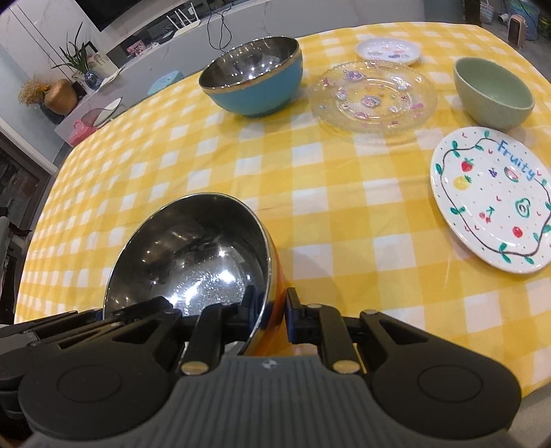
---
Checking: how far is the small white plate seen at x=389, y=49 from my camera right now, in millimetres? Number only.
285
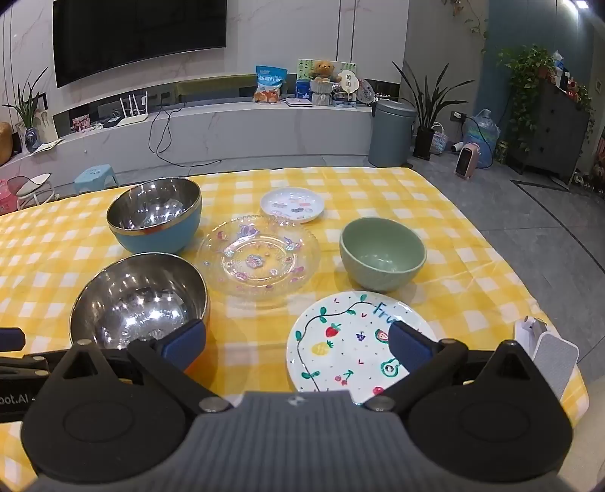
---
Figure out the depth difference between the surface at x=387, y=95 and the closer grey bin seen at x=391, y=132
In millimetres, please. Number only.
233
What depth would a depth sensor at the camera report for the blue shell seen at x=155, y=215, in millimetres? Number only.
339
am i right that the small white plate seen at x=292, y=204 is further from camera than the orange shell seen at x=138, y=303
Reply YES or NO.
YES
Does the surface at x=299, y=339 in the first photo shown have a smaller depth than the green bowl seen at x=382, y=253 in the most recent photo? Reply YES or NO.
YES
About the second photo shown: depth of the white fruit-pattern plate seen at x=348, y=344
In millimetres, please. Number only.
249
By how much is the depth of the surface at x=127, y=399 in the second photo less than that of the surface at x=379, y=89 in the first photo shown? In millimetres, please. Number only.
198
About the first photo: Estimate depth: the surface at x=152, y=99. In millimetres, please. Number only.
475
